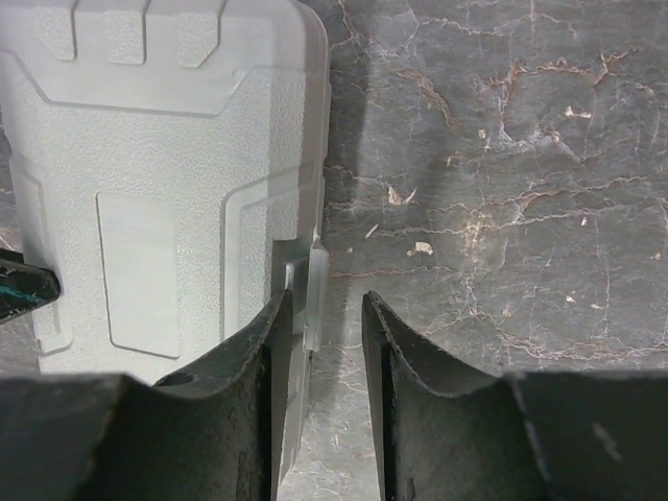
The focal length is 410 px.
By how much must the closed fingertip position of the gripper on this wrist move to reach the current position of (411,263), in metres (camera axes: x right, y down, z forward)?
(0.037, -0.013, 0.030)

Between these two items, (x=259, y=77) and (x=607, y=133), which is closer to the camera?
(x=259, y=77)

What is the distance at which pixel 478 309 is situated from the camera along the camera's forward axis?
179mm

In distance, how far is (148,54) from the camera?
0.127 meters

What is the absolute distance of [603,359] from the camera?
17.4 centimetres

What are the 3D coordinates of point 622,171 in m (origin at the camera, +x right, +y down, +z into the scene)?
(0.110, -0.030, 0.153)

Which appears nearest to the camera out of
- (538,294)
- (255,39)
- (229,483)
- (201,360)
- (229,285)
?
(229,483)

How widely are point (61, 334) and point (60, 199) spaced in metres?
0.058

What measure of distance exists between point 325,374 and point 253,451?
5.41 inches

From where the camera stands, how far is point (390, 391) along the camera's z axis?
0.262 ft

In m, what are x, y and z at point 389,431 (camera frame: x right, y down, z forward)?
(0.011, 0.036, 0.081)

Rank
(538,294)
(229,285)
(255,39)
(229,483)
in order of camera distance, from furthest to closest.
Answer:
(538,294)
(229,285)
(255,39)
(229,483)

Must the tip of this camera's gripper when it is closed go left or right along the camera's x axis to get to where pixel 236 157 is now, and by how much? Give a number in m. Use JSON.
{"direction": "left", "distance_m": 0.029}

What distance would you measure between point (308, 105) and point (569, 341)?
0.479 ft

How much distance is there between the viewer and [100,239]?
153 mm

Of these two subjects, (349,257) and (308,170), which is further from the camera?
(349,257)

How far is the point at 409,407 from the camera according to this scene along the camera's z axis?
63mm

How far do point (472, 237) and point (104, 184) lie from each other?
144 mm

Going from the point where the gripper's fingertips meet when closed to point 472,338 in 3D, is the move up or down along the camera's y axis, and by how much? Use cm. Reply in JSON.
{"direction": "down", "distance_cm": 2.1}

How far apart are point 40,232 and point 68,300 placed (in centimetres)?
2.9

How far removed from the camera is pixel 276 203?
0.446 feet

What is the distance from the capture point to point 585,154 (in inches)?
6.07

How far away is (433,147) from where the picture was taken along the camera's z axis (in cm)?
16.5

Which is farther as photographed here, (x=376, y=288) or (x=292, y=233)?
(x=376, y=288)

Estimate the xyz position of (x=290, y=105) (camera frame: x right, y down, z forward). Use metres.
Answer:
(-0.013, -0.046, 0.127)

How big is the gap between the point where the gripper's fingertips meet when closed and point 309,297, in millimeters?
9

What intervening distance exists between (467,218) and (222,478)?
0.139m
